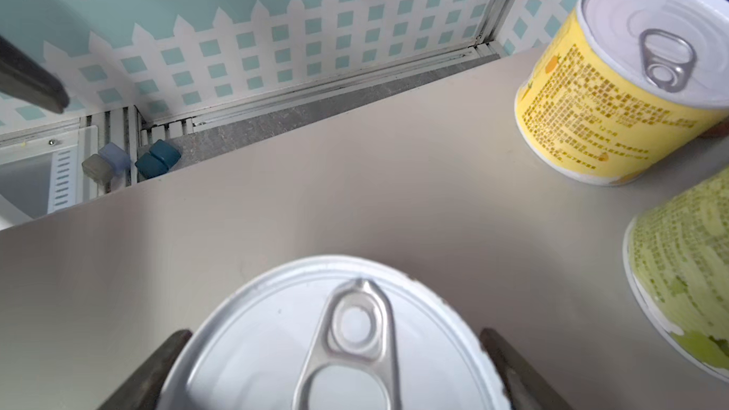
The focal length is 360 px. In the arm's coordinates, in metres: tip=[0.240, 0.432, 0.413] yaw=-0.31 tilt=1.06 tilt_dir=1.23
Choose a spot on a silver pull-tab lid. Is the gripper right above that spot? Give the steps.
Silver pull-tab lid: pixel (666, 72)
Where the gripper would land: (331, 355)
Gap right in the picture ≈ 0.131 m
Gap up in the picture ≈ 0.089 m
Picture right, in the arm's axes = (cos(yaw), sin(yaw)) = (cos(-0.31), sin(-0.31)) = (0.952, -0.305)
Picture up, in the arm's axes = (-sin(yaw), cos(yaw)) = (0.305, 0.952)
Move = gap right × picture right + gap up × picture up = 0.131 × (0.952, -0.305) + 0.089 × (0.305, 0.952) = (0.152, 0.045) m
Goal = tip + move = (0.240, 0.432) + (0.152, 0.045) = (0.392, 0.477) m
Length of the move = √(0.152² + 0.045²) = 0.159 m
Lined up (within 0.02 m)? 0.159 ≥ 0.02, so no
